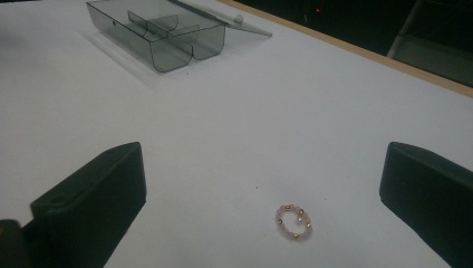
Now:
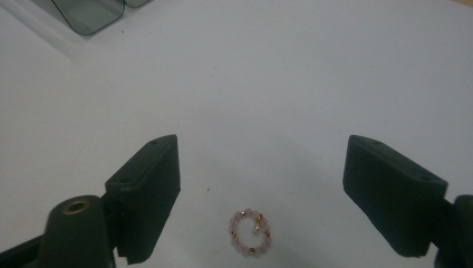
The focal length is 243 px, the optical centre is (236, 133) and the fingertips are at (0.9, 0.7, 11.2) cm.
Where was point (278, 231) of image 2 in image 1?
[317, 226]
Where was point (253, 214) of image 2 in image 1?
[295, 209]
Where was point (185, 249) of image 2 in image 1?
[237, 229]
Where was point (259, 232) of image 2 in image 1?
[301, 223]
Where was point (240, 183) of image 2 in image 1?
[283, 185]
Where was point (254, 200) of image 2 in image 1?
[296, 199]
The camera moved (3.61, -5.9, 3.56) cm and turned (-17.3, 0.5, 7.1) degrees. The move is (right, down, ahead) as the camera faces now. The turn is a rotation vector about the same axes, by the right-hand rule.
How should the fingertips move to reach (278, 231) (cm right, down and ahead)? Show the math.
Same point in image 1: (317, 226)
Lens distortion: small
Without the rotation = (317, 226) rotated by (17.3, -0.5, -7.1) degrees = (316, 139)
Parallax in y = 139 - 231 = -92 px
Pixels from centre = 139 - 133 = 6 px
Depth = (focal length * move down - pixels from centre * move ahead) / parallax = (243 * (-5.9) - 6 * 3.56) / (-92) = (-1433.7 - 21.36) / (-92) = -1455.06 / (-92) = 15.8 cm
Right of the camera = (x - centre x) * depth / focal length = (278 - 236) * 15.8 / 243 = 2.7 cm
Down from the camera = (y - centre y) * depth / focal length = (231 - 133) * 15.8 / 243 = 6.4 cm
From the fingertips = (right, down, depth) - fingertips = (2.7, 6.4, 15.8) - (0.9, 0.7, 11.2) = (1.8, 5.7, 4.6) cm
Would closing now pinch that exact spot? no
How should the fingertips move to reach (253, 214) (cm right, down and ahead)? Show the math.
Same point in image 1: (295, 209)
Lens distortion: small
Without the rotation = (295, 209) rotated by (17.3, -0.5, -7.1) degrees = (294, 126)
Parallax in y = 126 - 214 = -88 px
Pixels from centre = 126 - 133 = -7 px
Depth = (focal length * move down - pixels from centre * move ahead) / parallax = (243 * (-5.9) - (-7) * 3.56) / (-88) = (-1433.7 - (-24.92)) / (-88) = -1408.78 / (-88) = 16.0 cm
Right of the camera = (x - centre x) * depth / focal length = (253 - 236) * 16.0 / 243 = 1.1 cm
Down from the camera = (y - centre y) * depth / focal length = (214 - 133) * 16.0 / 243 = 5.3 cm
From the fingertips = (right, down, depth) - fingertips = (1.1, 5.3, 16.0) - (0.9, 0.7, 11.2) = (0.2, 4.6, 4.8) cm
Would closing now pinch that exact spot? no
